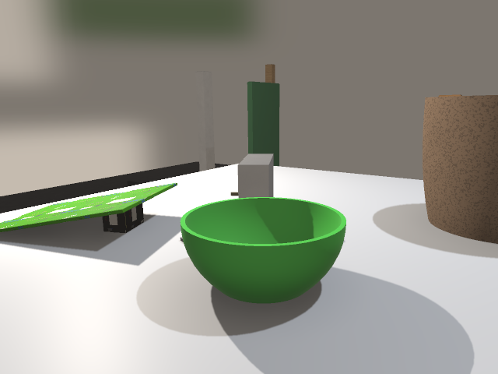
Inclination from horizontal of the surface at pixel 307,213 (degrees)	83
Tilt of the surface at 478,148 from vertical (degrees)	3
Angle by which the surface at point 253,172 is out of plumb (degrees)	0
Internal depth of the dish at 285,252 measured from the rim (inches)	2.2
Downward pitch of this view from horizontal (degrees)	12
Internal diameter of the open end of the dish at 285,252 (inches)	5.2
